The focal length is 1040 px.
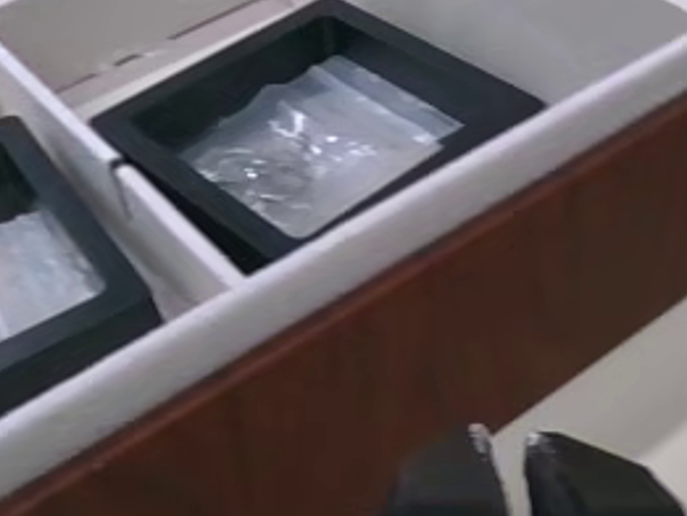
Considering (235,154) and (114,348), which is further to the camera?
(235,154)

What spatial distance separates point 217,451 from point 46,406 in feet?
0.083

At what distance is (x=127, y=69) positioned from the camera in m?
0.261

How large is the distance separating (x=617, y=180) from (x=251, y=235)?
65mm

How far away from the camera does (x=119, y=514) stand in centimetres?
13.1

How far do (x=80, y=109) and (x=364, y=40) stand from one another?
0.230 feet

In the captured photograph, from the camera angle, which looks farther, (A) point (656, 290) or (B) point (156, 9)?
(B) point (156, 9)

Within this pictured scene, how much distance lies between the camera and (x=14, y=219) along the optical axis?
215mm

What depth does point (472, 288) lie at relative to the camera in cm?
15.2

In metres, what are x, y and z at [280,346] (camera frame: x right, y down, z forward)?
(-0.008, 0.012, 0.134)

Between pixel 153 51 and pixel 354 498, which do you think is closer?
pixel 354 498

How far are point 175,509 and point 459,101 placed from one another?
0.377ft

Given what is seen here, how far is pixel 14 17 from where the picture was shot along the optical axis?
0.246m

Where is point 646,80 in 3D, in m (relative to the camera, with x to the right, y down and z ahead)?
(0.046, -0.027, 0.156)

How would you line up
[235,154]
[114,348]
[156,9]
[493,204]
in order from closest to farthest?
[493,204]
[114,348]
[235,154]
[156,9]

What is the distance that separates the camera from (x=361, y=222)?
13.7cm

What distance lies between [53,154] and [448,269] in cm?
11.0

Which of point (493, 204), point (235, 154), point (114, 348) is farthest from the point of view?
point (235, 154)

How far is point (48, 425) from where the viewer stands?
12.0 cm

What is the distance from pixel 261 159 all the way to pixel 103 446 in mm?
102

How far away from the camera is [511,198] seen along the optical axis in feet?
0.493

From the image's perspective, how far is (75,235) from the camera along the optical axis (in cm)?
19.3

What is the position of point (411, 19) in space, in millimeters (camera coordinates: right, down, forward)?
(16, -52, 236)
